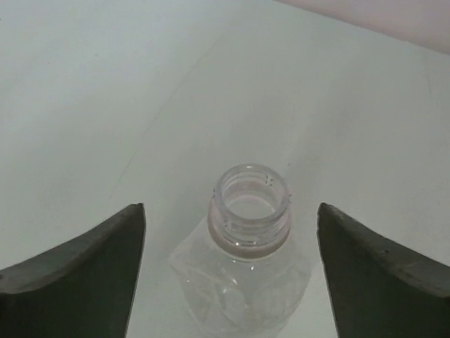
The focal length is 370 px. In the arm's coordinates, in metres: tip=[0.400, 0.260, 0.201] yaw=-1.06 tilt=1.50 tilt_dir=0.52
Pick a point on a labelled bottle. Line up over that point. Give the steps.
Labelled bottle: pixel (265, 280)
Spot straight below the gripper: (243, 320)
Offset right in the image ≈ 0.019 m
Offset up in the image ≈ 0.032 m
Image right, in the arm's axes = (cos(yaw), sin(yaw)) = (cos(-1.06), sin(-1.06)) = (0.489, -0.872)
Image up, in the arm's axes = (-sin(yaw), cos(yaw)) = (0.872, 0.489)
Move = offset right × image right + offset up × image up = 0.019 × (0.489, -0.872) + 0.032 × (0.872, 0.489) = (0.037, -0.001) m
New position = tip + move = (0.400, 0.260) + (0.037, -0.001) = (0.437, 0.259) m
Length of the move = √(0.037² + (-0.001)²) = 0.037 m
Already lined up (within 0.02 m)? 0.037 ≥ 0.02, so no
